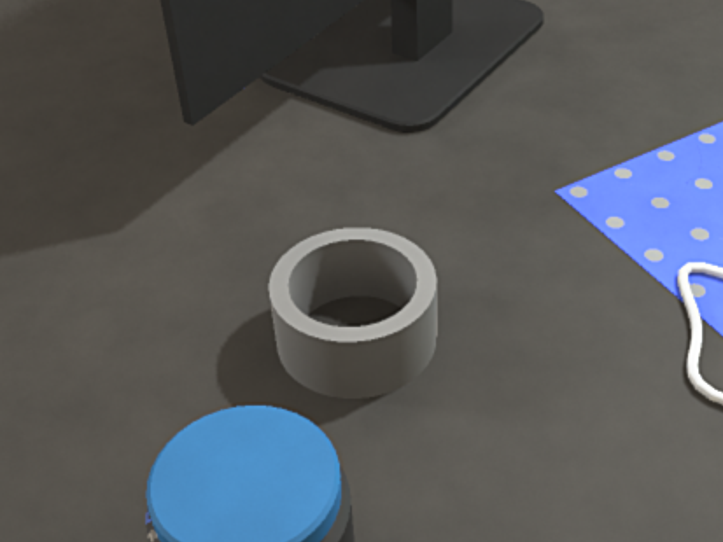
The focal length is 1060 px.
The camera sees the point at x=519, y=23 at a depth of 91.5 cm.
For the point at x=72, y=261 versus the point at x=233, y=462, the deeper object is the point at x=72, y=261.
The point at x=599, y=497 lies at roughly 56.2 cm from the camera.
The point at x=286, y=315 lies at roughly 60.7 cm from the camera.
